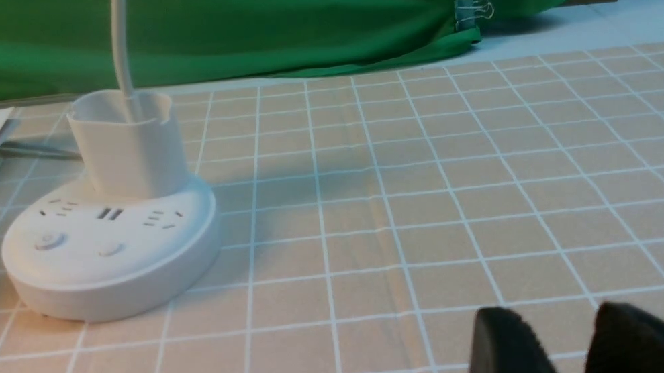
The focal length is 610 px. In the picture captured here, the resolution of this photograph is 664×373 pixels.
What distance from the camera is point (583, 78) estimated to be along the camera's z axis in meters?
0.574

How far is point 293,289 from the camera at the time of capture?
0.367 m

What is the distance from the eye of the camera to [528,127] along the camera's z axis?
0.506m

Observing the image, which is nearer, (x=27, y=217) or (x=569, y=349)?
(x=569, y=349)

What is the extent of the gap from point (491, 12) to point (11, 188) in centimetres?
48.8

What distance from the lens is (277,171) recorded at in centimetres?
47.9

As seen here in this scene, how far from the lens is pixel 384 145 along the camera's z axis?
0.501 meters

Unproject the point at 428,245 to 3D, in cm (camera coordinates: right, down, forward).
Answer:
(6.2, 3.8, 39.2)

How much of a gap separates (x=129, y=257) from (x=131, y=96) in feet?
0.356

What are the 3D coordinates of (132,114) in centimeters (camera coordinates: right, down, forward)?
(-12.9, -4.7, 39.6)

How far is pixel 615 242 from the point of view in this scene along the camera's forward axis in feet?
1.247

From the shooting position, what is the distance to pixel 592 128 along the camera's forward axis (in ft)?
1.629

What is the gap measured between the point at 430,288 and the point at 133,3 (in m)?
0.417

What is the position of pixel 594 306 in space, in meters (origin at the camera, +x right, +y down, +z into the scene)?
(0.145, 0.066, 0.338)

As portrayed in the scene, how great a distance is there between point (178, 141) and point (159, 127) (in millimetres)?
22

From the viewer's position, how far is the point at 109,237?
0.373 meters

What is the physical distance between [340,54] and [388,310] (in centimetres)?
35.0

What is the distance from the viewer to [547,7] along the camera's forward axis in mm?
666

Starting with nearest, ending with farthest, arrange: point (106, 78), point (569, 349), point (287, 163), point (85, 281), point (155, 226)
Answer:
point (569, 349) < point (85, 281) < point (155, 226) < point (287, 163) < point (106, 78)

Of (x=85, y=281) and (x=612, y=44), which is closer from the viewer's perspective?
(x=85, y=281)

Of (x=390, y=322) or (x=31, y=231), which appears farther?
(x=31, y=231)

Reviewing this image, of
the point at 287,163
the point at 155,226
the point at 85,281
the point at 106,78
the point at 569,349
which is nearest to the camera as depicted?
the point at 569,349

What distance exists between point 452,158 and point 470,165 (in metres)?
0.016
